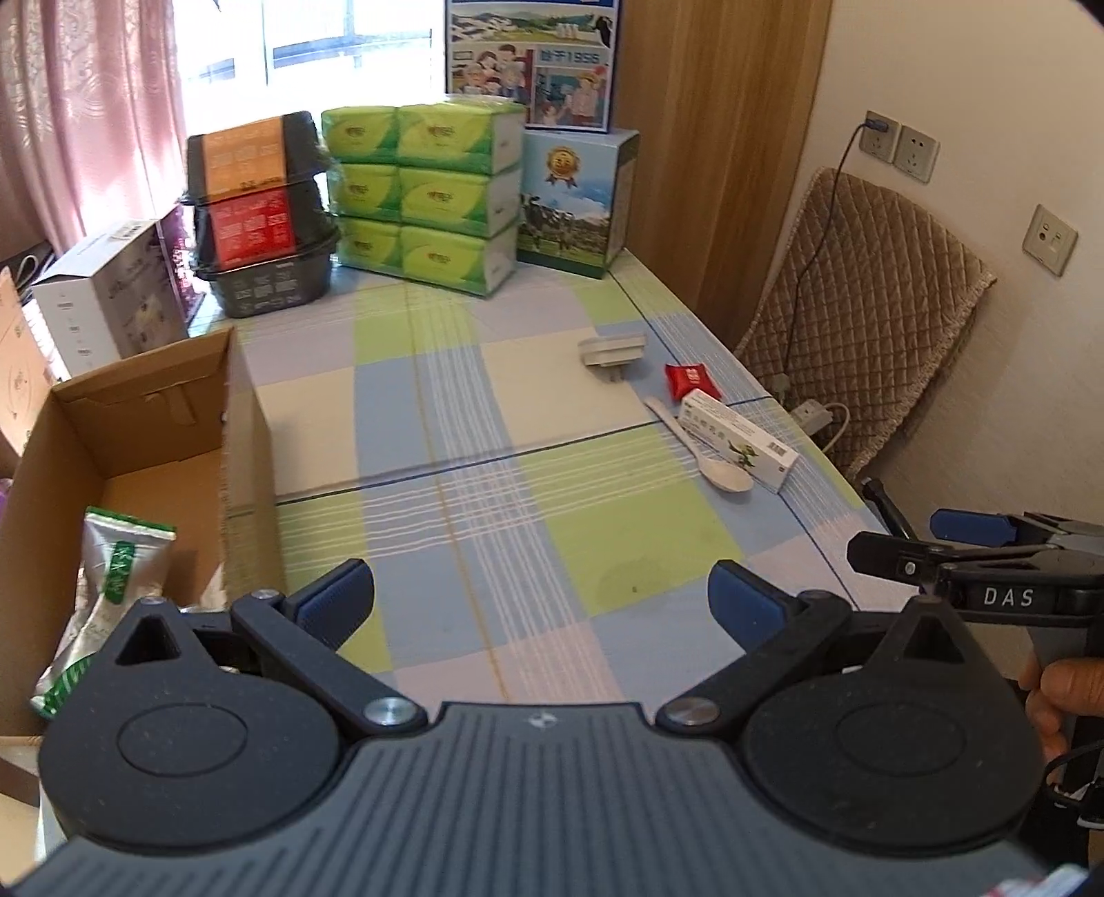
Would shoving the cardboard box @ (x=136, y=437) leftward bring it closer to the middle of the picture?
no
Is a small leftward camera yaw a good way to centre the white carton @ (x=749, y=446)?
no
